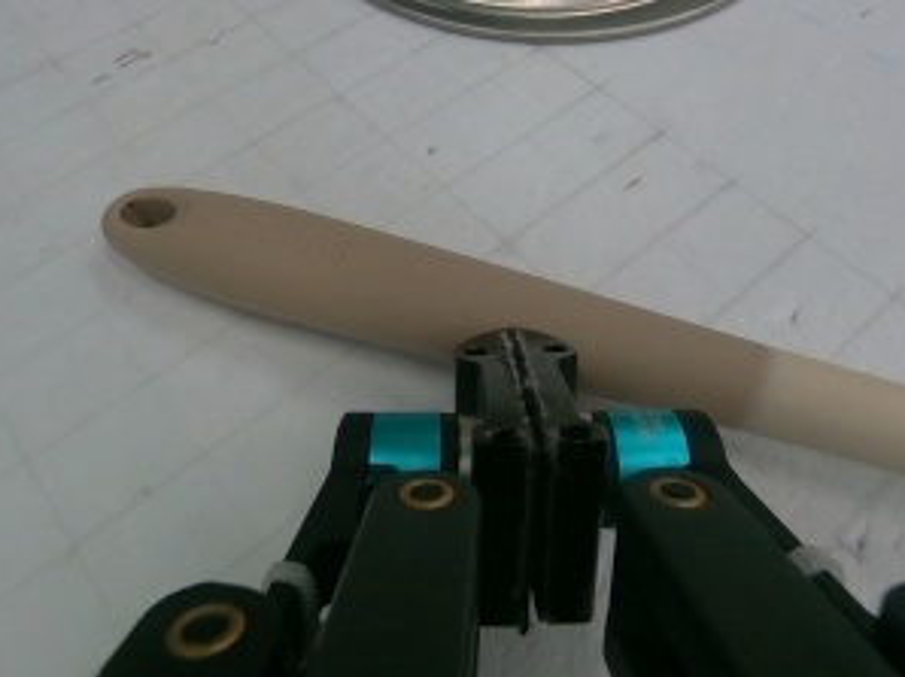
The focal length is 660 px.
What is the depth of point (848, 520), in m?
0.11
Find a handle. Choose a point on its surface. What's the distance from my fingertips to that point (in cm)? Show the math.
Where the fingertips would meet: pixel (492, 402), depth ~ 11.2 cm
Handle: pixel (299, 274), depth ~ 10.6 cm
Forward = object depth - fingertip depth = 10.6 - 11.2 = -0.6 cm
Right of the fingertips ~ -3.1 cm
Down from the fingertips ~ -2.1 cm
Straight-line distance = sqrt(forward**2 + right**2 + down**2) = sqrt((-0.6)**2 + (-3.1)**2 + (-2.1)**2) = 3.8 cm
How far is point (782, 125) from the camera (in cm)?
14.8
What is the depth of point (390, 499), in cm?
6.5
